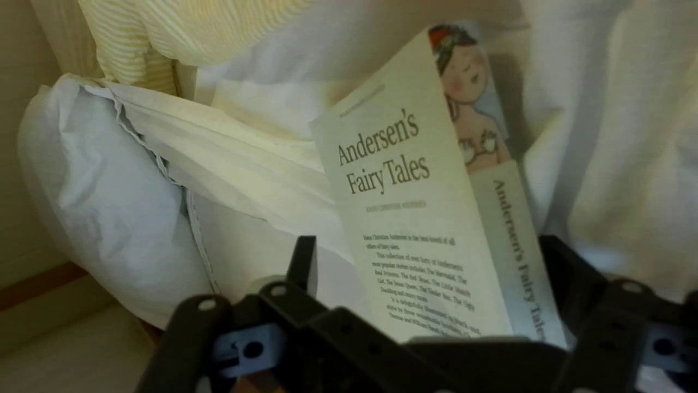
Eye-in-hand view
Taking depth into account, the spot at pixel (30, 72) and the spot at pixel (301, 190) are 1218 millimeters apart.
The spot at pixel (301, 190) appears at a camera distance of 294 millimeters.
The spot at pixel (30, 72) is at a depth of 1101 millimeters.
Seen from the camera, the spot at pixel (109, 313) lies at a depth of 1156 millimeters.
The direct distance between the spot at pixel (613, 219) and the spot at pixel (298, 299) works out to 103 millimeters.
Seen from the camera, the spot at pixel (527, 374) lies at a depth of 85 millimeters.
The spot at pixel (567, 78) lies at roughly 122 millimeters from the camera.
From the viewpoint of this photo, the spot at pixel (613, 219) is 129 millimeters away.
